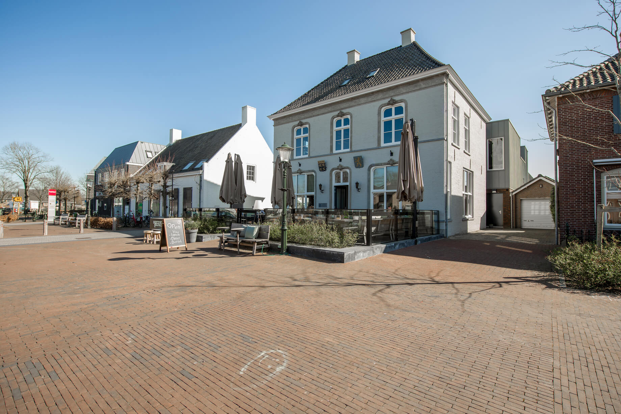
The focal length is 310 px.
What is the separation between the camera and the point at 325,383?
2783mm

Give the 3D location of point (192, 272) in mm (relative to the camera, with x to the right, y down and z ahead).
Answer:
(-2785, 1540, 7289)

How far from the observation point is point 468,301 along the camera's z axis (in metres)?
5.08

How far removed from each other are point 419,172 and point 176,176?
20.2 m

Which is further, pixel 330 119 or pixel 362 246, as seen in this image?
pixel 330 119

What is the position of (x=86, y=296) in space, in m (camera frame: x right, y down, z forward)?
(-3.89, 1.55, 5.38)

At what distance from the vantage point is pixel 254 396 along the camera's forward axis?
102 inches

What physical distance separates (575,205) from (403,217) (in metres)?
5.47

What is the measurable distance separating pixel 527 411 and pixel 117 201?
1506 inches

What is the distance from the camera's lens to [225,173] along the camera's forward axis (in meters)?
14.6

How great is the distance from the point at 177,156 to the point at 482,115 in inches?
982

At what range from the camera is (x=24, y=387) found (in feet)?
8.92

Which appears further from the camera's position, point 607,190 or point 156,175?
point 156,175

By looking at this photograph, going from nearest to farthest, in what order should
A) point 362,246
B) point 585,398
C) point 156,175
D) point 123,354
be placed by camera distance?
point 585,398 < point 123,354 < point 362,246 < point 156,175

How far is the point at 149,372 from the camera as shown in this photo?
9.75 feet

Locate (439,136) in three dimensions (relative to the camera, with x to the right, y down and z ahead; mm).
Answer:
(5934, -3239, 14227)

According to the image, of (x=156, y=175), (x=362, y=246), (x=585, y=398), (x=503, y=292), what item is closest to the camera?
(x=585, y=398)

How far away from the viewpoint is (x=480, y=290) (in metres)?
5.72

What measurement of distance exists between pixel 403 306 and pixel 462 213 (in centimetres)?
1286

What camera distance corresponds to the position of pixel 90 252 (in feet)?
34.1

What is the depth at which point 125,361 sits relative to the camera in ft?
10.4

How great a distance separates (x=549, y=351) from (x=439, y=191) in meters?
11.5

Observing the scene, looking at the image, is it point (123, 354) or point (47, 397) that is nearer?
point (47, 397)
